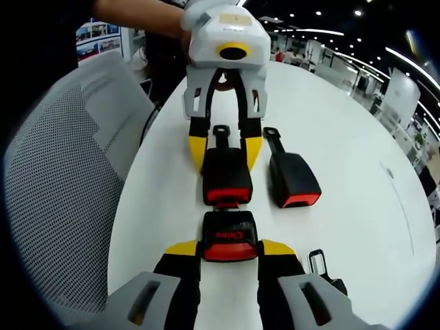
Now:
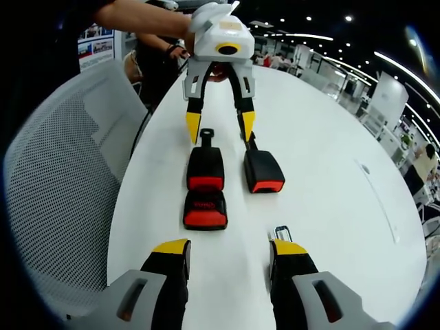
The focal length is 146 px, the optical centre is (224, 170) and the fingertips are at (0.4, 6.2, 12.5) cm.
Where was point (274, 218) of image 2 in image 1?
[308, 238]
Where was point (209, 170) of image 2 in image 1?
[229, 179]
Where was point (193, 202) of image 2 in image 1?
[215, 233]
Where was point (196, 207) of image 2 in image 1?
[219, 239]
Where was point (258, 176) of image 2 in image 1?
[290, 188]
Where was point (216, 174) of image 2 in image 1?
[239, 185]
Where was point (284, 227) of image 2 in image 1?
[318, 252]
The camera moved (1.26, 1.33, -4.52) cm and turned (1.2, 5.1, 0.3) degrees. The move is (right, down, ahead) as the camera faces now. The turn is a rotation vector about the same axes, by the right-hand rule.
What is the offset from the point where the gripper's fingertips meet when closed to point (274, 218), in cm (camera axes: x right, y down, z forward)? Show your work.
Match in image 1: (308, 238)
Lens distortion: too large to triangulate
Depth ≈ 18.8 cm
Right of the camera ≈ 7.0 cm
Down from the camera ≈ 6.8 cm
Offset = (right, down, depth) - fingertips = (7.0, 6.8, 18.8) - (0.4, 6.2, 12.5) = (6.6, 0.6, 6.3) cm
Between the fingers? no
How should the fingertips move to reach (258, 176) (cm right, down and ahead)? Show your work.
Match in image 1: (290, 188)
Lens distortion: too large to triangulate
Depth ≈ 19.4 cm
Right of the camera = (x - centre x) × depth / focal length = (258 - 224) × 19.4 / 146 = 4.5 cm
Down from the camera = (y - centre y) × depth / focal length = (176 - 170) × 19.4 / 146 = 0.8 cm
Offset = (right, down, depth) - fingertips = (4.5, 0.8, 19.4) - (0.4, 6.2, 12.5) = (4.1, -5.4, 6.9) cm
Between the fingers? no
